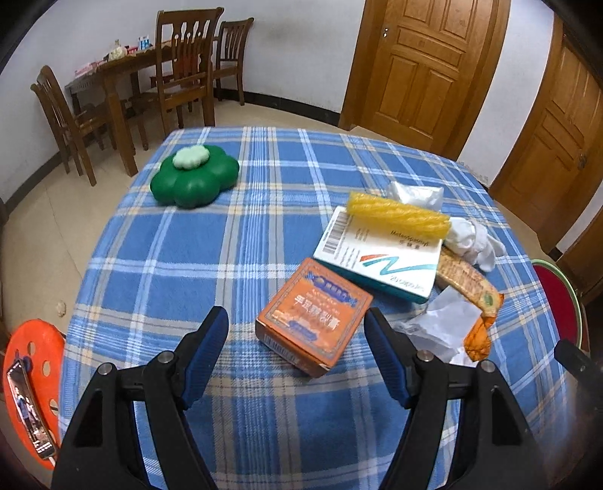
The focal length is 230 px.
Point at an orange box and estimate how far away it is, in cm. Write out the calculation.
Location: (314, 328)
Edges: (278, 290), (353, 336)
Span in pixels = sqrt((353 - 278)^2 + (336 - 290)^2) = 88 px
Real span: about 4.4 cm
Distance from the camera = focal length * real span / span in pixels = 230 * 4.4 / 88 = 11.5 cm
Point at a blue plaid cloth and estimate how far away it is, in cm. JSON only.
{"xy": [188, 241], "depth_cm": 18.1}
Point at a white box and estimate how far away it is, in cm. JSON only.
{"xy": [381, 259], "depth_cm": 15.3}
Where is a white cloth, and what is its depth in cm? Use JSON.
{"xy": [470, 237], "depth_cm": 17.0}
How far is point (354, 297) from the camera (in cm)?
11.8
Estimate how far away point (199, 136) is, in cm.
29.7
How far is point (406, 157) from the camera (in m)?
0.33
